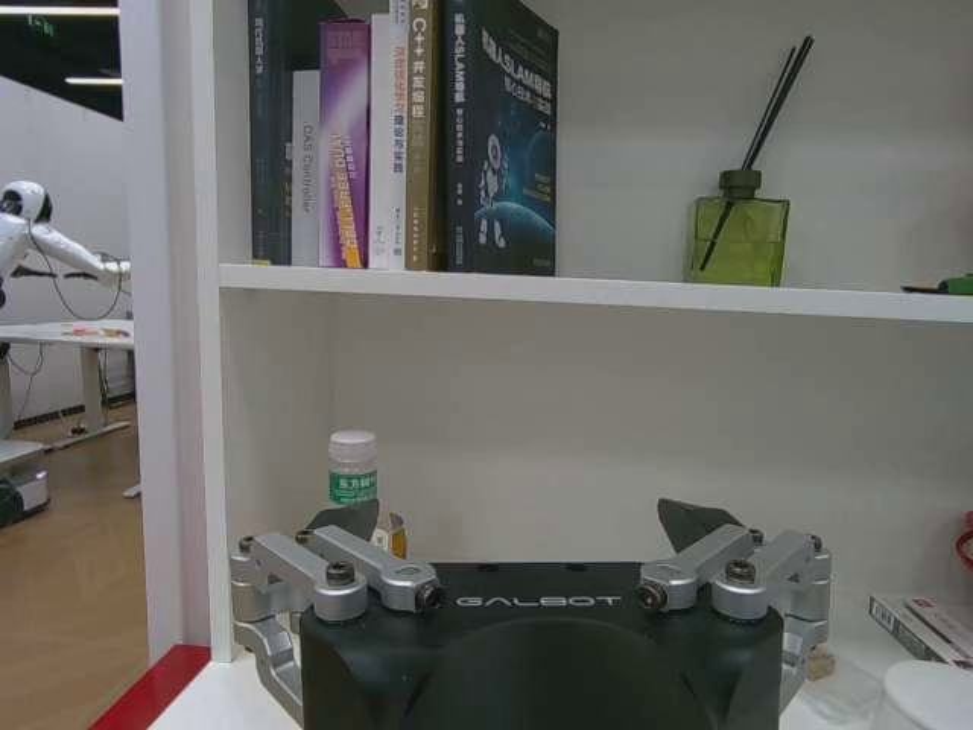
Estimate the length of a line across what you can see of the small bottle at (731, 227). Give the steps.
Physical size ≈ 8.7 cm
Edge pixels: (694, 223), (785, 233)
Size in the image = √((785 − 694)² + (233 − 223)²) = 92 px
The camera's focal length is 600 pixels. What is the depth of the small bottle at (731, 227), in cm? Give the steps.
Depth = focal length × physical size / size in the image = 600 × 8.7 / 92 = 56.7 cm
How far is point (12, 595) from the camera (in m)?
1.91
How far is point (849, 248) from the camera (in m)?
0.61
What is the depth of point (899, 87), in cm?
58.3
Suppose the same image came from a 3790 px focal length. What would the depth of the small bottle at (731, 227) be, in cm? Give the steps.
Depth = focal length × physical size / size in the image = 3790 × 8.7 / 92 = 358.4 cm
